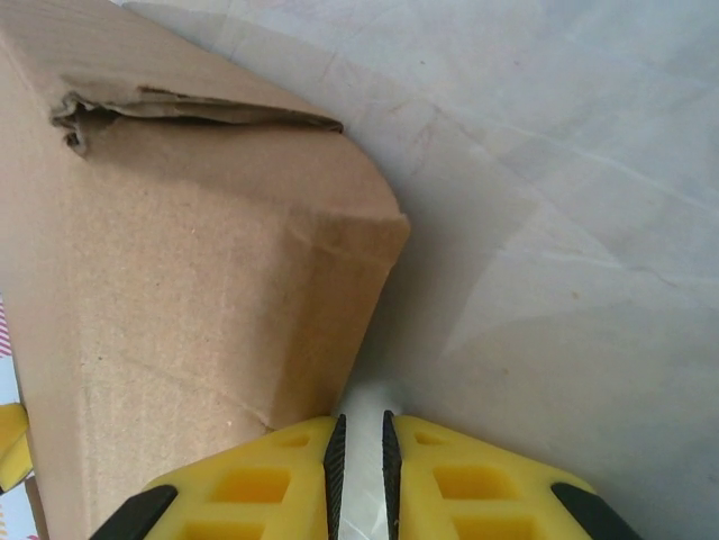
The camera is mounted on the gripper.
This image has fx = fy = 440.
Tell me the distance between the camera and the spot at (291, 295). -> ~0.082 meters
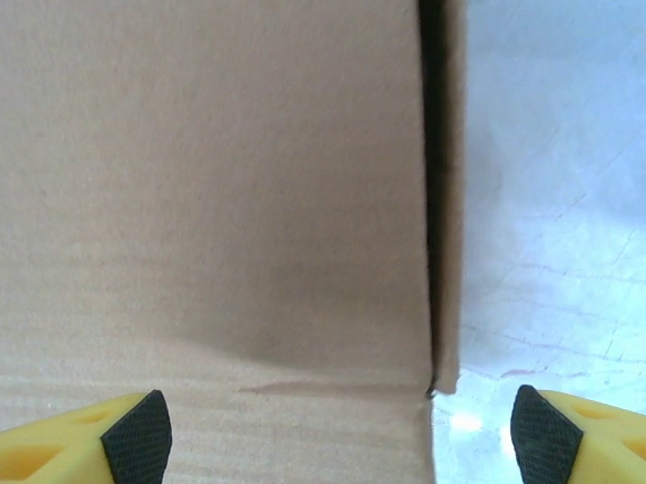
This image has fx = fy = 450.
Tell me the distance between the camera and the spot at (606, 363). -> ~0.146 meters
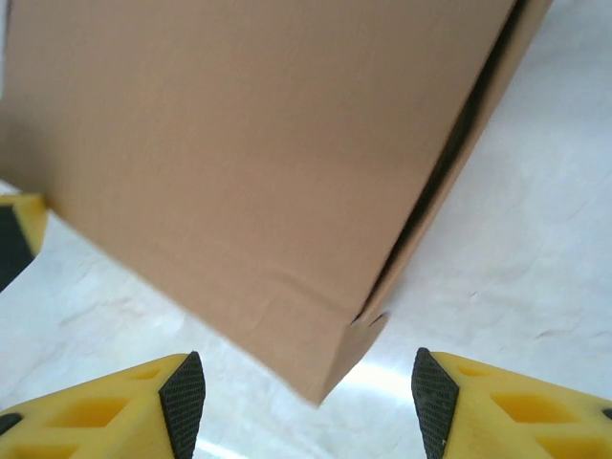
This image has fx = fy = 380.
Tell me the distance between the camera and the spot at (468, 21). -> ~0.127 meters
